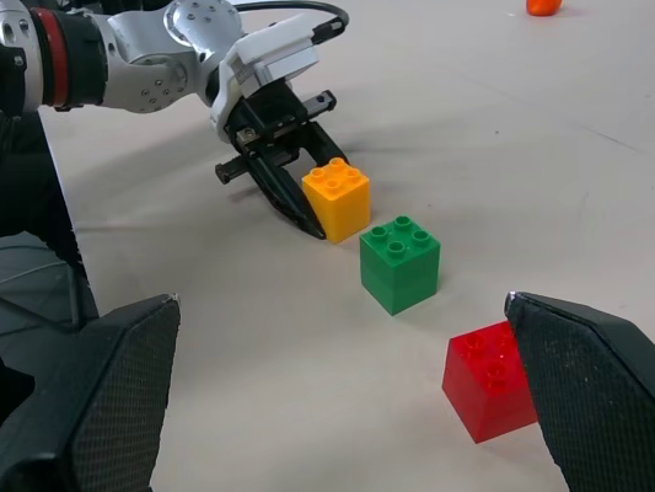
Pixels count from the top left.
Camera distance of the red cube seen at (490, 381) (cm)? No need to be exact.
=> 19 centimetres
Looking at this photo, would you say the spot at pixel (506, 85) is nearer to the camera than the spot at pixel (465, 319)? Write 1 for yes and 0 for no.
=> 0
dist the red cube seen at (490, 381) to the spot at pixel (622, 422) (cm)? No need to be exact.
=> 13 centimetres
